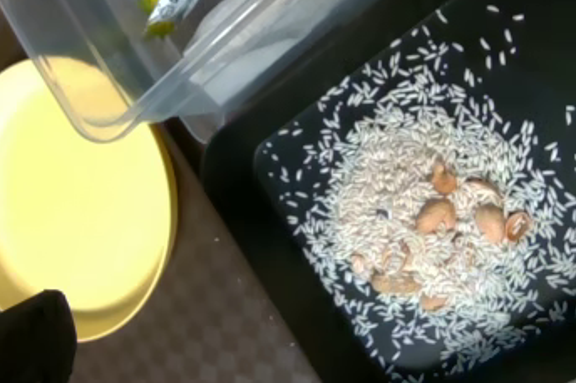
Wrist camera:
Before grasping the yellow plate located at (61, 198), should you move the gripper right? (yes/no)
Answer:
no
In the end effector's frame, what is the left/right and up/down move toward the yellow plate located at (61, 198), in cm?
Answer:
left: 18.8 centimetres, down: 11.6 centimetres
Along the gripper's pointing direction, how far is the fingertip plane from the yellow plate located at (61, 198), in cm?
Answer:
about 24.7 centimetres
